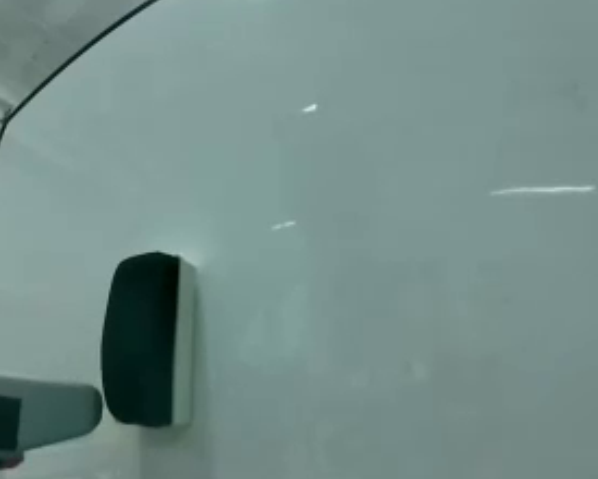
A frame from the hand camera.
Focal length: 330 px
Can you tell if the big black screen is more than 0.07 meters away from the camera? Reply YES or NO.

I'd need a view that shows the big black screen, and this one doesn't.

